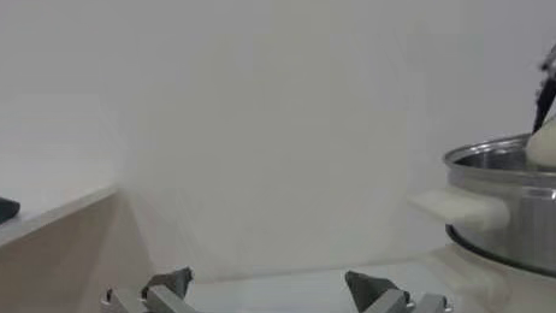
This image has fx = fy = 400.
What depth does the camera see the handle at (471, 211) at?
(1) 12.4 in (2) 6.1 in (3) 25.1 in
(1) 12.4 in
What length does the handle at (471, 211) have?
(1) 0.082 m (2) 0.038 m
(1) 0.082 m
